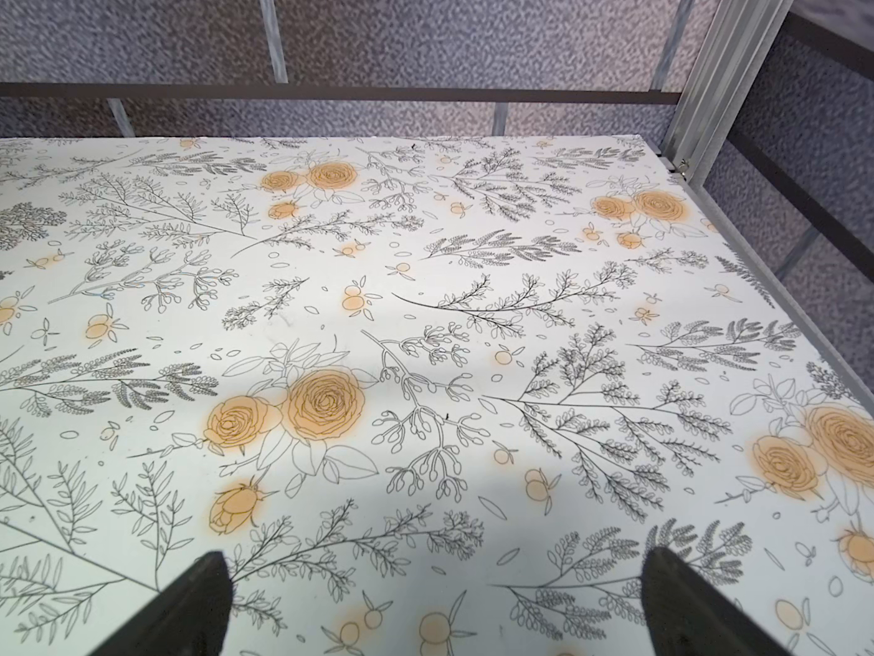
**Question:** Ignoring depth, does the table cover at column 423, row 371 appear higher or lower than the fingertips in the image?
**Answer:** higher

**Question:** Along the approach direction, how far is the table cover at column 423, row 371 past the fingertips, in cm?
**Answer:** 12.7

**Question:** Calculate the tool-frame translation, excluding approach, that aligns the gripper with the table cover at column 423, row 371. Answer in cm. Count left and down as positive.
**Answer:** [0.6, 2.7]

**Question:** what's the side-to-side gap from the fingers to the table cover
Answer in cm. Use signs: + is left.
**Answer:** 0.6

